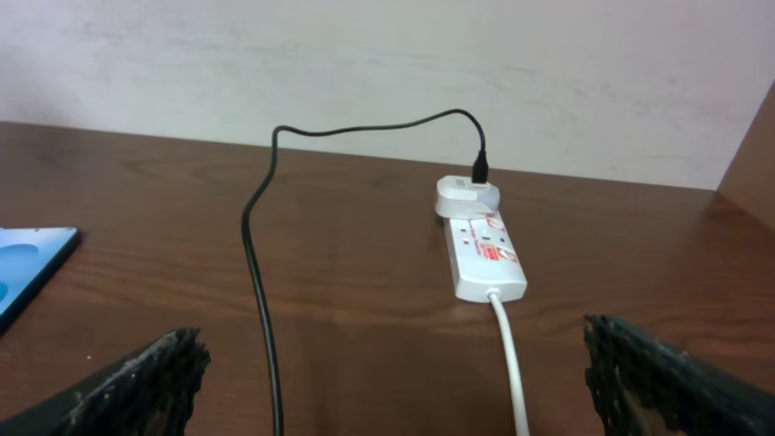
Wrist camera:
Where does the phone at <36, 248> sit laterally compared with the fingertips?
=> Approximately 310 mm to the left.
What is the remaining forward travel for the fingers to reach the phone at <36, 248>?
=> I'd say 229 mm.
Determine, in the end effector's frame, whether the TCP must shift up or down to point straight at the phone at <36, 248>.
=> Go down.
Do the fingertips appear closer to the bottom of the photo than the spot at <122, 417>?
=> No.
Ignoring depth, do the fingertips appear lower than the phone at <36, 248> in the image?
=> Yes.
